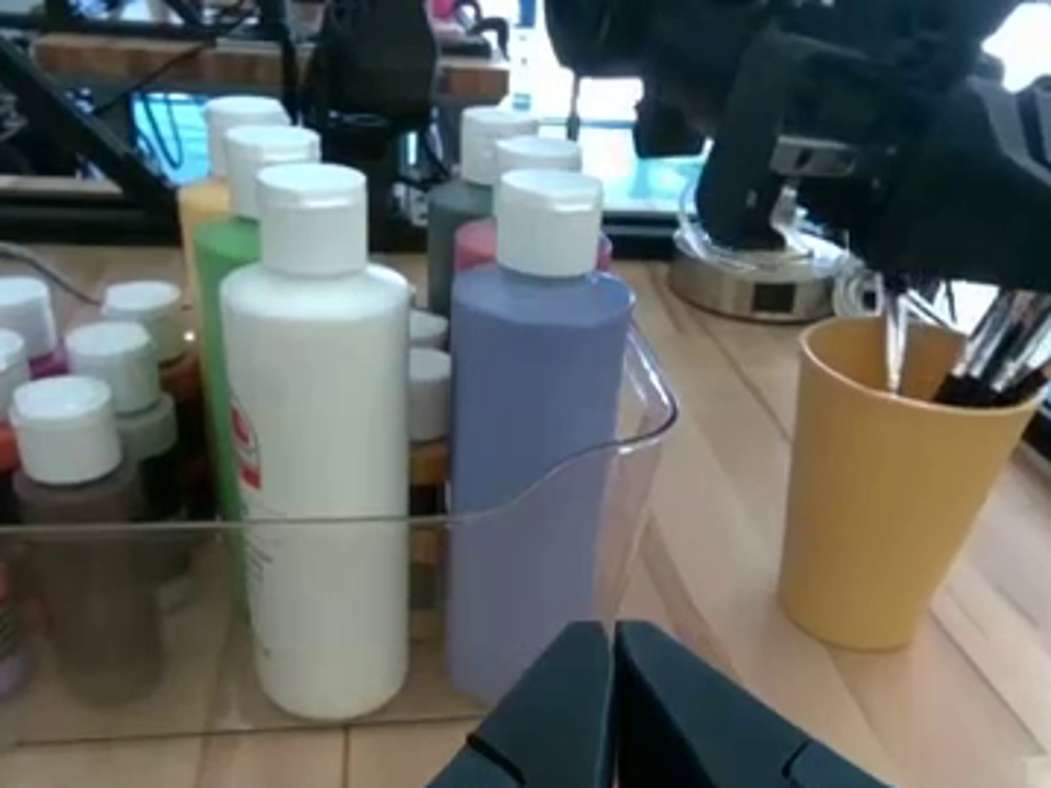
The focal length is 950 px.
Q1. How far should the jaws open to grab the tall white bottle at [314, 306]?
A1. 2 in

